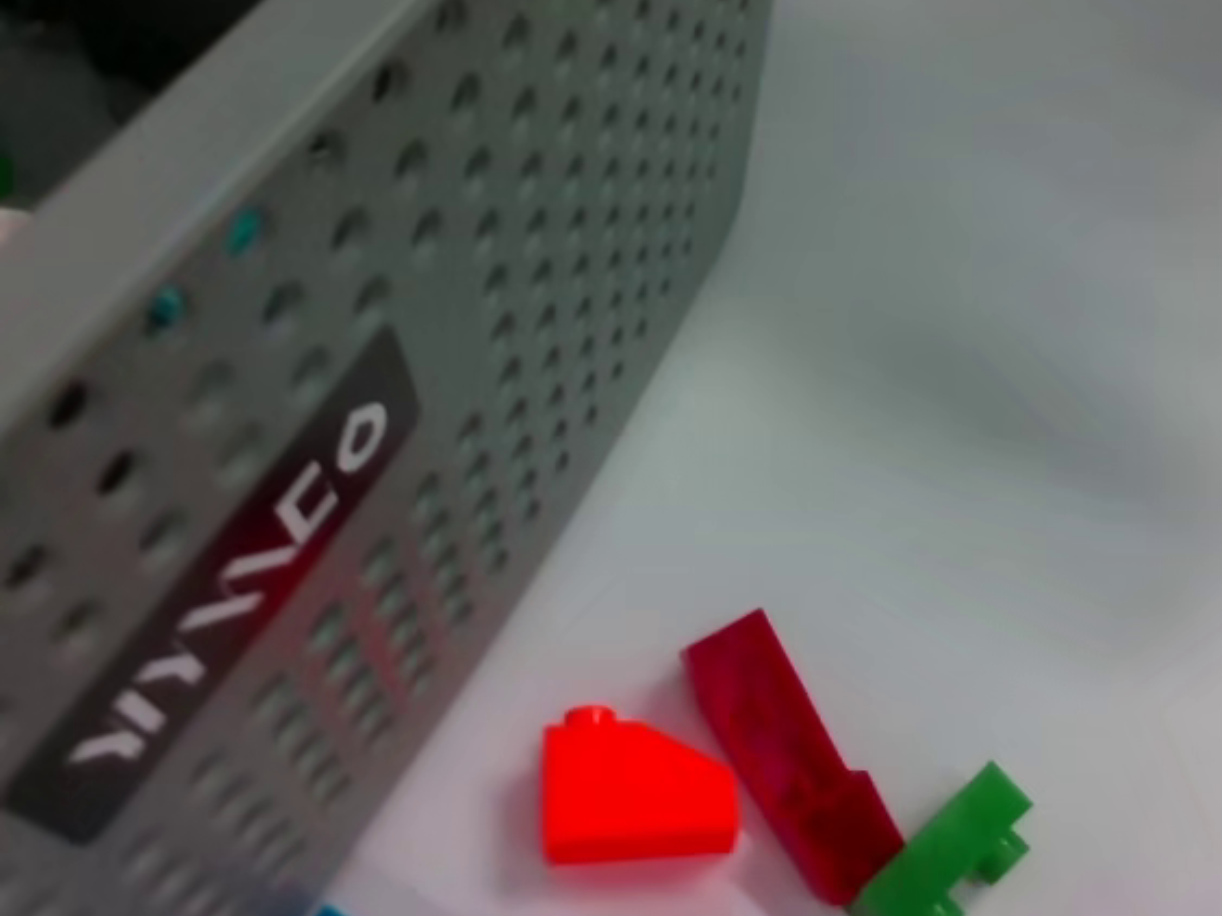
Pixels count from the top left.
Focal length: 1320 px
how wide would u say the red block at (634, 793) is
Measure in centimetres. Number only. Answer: 2.2
